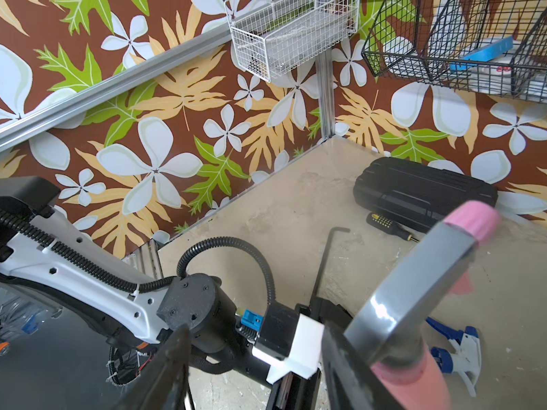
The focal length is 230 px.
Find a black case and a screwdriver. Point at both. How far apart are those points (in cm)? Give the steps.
Black case: pixel (414, 192), depth ≈ 49.6 cm
Screwdriver: pixel (386, 225), depth ≈ 51.5 cm
Offset in the image plane ≈ 8.3 cm
Depth offset = 51.5 - 49.6 = 1.9 cm
Straight-line distance = sqrt(offset in the image plane^2 + depth offset^2) = sqrt(8.3^2 + 1.9^2) = 8.5 cm
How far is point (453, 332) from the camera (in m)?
0.367
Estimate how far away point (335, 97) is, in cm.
78.6
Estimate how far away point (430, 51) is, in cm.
47.1
